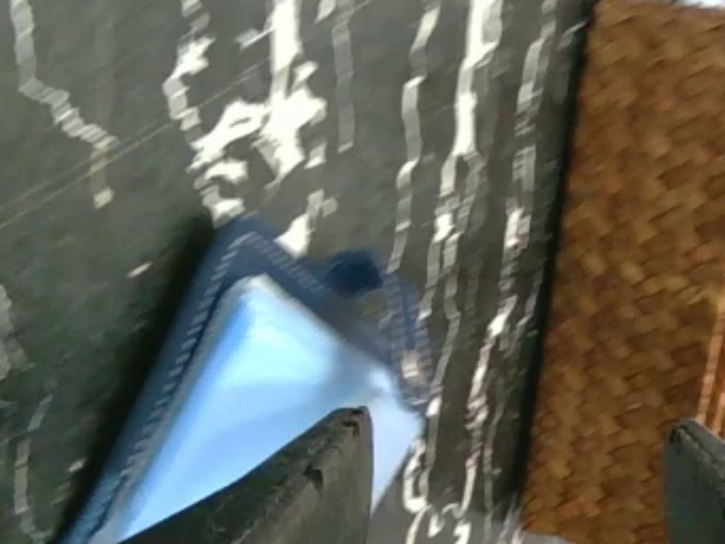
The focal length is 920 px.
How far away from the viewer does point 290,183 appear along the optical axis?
0.533 feet

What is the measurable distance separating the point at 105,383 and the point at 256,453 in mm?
47

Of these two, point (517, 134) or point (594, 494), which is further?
point (594, 494)

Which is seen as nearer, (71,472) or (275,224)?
(71,472)

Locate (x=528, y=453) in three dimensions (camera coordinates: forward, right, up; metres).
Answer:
(0.365, 0.068, -0.074)

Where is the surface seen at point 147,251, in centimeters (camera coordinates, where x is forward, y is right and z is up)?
(13.8, -3.0, 0.3)

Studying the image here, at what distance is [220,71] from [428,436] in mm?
151

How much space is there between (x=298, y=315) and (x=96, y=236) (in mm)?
56

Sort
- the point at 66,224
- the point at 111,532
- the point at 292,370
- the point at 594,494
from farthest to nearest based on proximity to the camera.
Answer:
the point at 594,494 → the point at 292,370 → the point at 111,532 → the point at 66,224

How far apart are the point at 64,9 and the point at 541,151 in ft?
0.568

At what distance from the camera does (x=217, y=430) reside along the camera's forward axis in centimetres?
16.7

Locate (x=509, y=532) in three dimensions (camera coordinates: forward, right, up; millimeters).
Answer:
(386, 63, -112)

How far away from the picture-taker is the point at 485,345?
0.278 metres

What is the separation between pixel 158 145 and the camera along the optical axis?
13.3cm

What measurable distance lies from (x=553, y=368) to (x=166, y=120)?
248 millimetres

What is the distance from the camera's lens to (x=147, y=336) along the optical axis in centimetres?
14.5

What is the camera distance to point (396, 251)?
0.205 m

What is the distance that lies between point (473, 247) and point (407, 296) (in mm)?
33

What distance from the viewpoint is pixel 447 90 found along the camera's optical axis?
0.655ft

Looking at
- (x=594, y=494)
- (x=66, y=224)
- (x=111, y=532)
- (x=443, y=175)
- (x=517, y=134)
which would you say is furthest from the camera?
(x=594, y=494)

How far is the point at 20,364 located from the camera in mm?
125

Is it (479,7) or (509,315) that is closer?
(479,7)

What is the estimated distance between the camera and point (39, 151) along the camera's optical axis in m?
0.117
